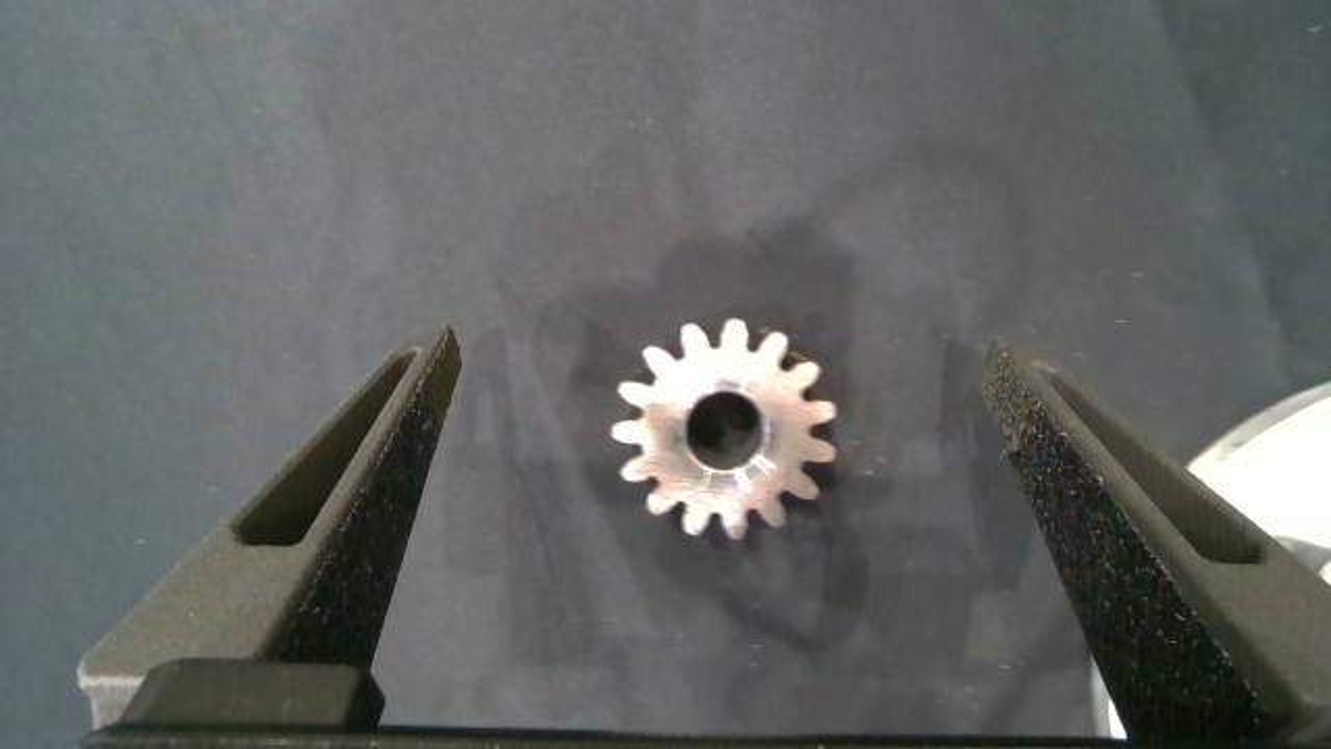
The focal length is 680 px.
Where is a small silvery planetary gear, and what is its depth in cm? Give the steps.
Position in the image: (722, 437)
Endpoints: (723, 325), (723, 529)
Apparent size = 529 - 325 = 204 px
Actual size ~ 4.3 cm
Depth = focal length * actual size / apparent size = 680 * 4.3 / 204 = 14.3 cm
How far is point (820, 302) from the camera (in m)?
0.149
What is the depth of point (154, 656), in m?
0.063
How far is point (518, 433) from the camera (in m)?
0.155
